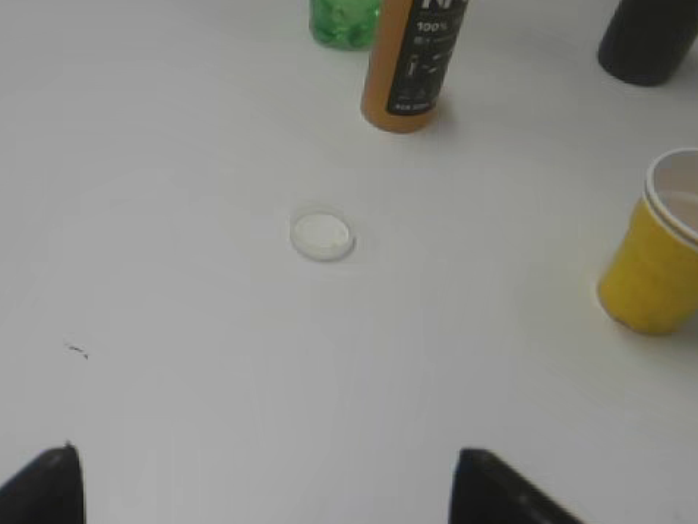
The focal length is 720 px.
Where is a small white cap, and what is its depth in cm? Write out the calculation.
Location: (319, 233)
Edges: (290, 233), (351, 233)
Size in the image = 351 - 290 = 61 px
Physical size ~ 3.8 cm
Depth = focal length * physical size / size in the image = 720 * 3.8 / 61 = 44.9 cm
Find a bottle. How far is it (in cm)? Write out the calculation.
Location: (420, 10)
Edges: (375, 41), (448, 61)
Size in the image = sqrt((448 - 375)**2 + (61 - 41)**2) = 76 px
Physical size ~ 4.7 cm
Depth = focal length * physical size / size in the image = 720 * 4.7 / 76 = 44.5 cm
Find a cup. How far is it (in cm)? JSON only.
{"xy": [662, 277], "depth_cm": 36.3}
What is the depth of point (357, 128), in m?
0.50
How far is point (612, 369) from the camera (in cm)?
39.2
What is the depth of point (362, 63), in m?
0.55
